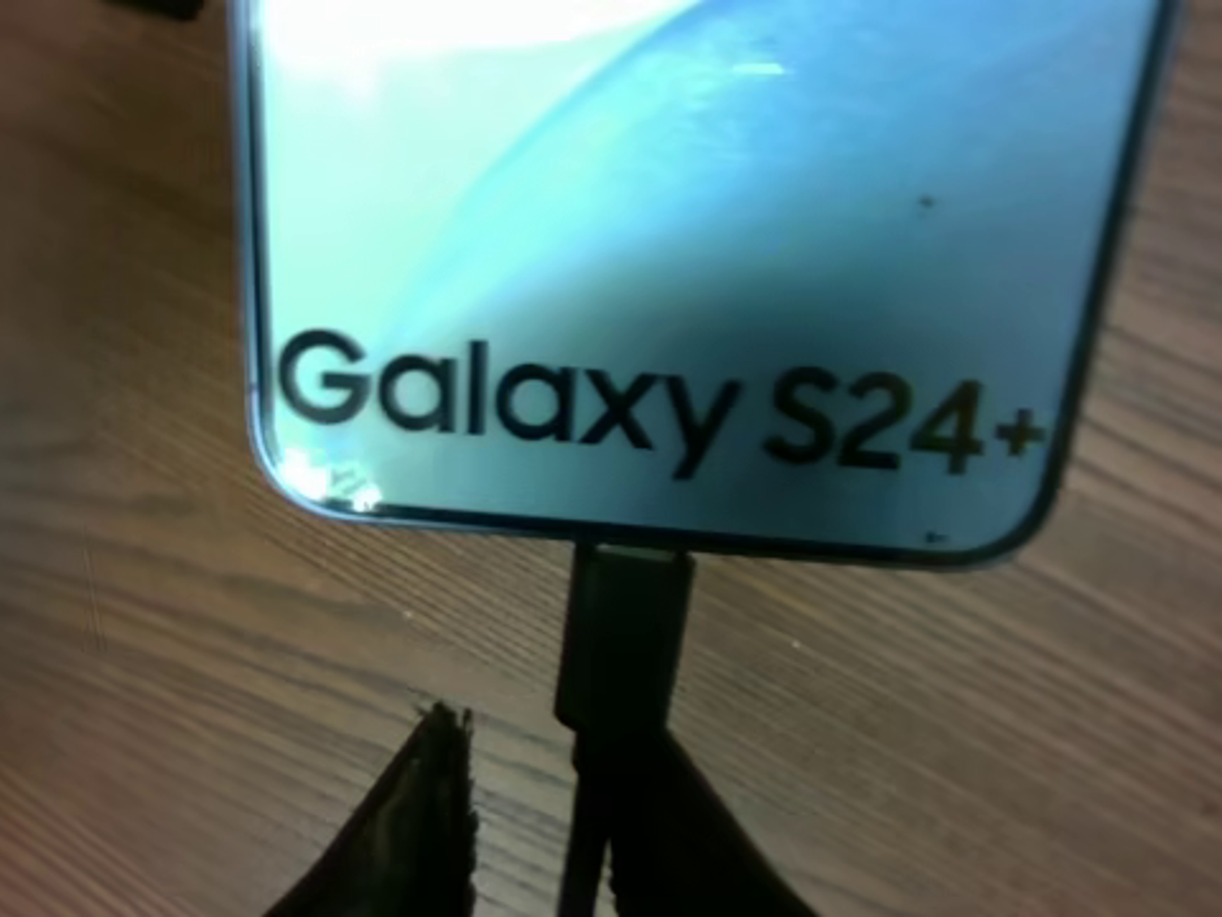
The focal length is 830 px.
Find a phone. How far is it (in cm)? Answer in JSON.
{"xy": [681, 245], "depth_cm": 6.9}
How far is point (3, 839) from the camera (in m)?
0.288
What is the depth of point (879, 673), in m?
0.214
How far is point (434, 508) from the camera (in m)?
0.078
